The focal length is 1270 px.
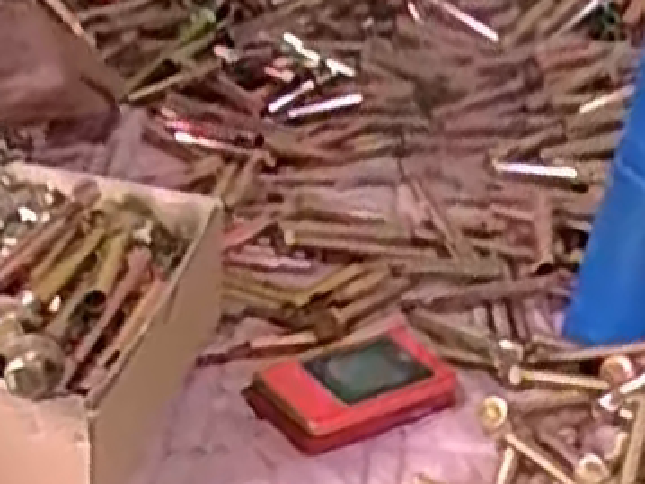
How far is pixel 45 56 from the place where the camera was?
2.561 feet

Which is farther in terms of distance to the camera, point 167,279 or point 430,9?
point 430,9

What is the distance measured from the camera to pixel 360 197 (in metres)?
0.91

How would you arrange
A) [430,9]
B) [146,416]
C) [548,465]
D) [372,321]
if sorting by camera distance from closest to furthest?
[146,416], [548,465], [372,321], [430,9]

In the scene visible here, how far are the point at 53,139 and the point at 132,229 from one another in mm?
199

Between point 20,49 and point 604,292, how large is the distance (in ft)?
1.21

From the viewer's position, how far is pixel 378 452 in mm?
643

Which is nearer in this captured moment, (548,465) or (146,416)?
(146,416)

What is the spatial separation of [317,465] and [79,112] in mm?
289

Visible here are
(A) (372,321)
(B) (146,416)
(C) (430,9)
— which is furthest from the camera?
(C) (430,9)

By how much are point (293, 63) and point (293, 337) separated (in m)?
0.33

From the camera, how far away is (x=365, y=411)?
0.66 metres

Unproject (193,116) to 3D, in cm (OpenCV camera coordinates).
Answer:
(-9.5, -9.2, 93.8)

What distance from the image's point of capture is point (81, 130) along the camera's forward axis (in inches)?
31.82

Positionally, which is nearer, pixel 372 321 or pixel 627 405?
pixel 627 405

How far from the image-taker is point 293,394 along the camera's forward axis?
0.66 m

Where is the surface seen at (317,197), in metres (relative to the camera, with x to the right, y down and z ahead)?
(-0.004, -0.030, 0.880)

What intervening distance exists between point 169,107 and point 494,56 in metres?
0.26

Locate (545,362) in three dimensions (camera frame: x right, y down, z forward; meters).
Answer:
(0.125, 0.069, 0.735)

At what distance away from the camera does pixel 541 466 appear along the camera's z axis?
0.64 metres

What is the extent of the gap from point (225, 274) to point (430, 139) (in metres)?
0.29

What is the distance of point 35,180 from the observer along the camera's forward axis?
668mm

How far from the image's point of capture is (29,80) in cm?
76.7
